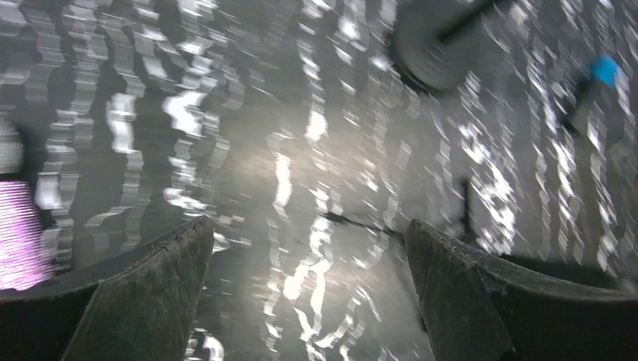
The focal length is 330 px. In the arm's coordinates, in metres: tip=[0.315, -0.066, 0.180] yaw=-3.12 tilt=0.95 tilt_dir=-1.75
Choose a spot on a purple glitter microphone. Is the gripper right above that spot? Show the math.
Purple glitter microphone: pixel (25, 266)
Where the gripper would land: (263, 210)
Offset right in the image: about -0.180 m
Offset up in the image: about -0.039 m
Image right, in the arm's axes = (cos(yaw), sin(yaw)) = (cos(-3.12), sin(-3.12)) = (-1.000, -0.022)
Image up, in the arm's axes = (-sin(yaw), cos(yaw)) = (0.022, -1.000)
Move = offset right * image right + offset up * image up = -0.180 * (-1.000, -0.022) + (-0.039) * (0.022, -1.000) = (0.179, 0.043) m
Target = tip + move = (0.315, -0.066) + (0.179, 0.043) = (0.494, -0.023) m
Length of the move = sqrt(0.179^2 + 0.043^2) = 0.184 m
Lined up (within 0.02 m)? 0.184 >= 0.02, so no
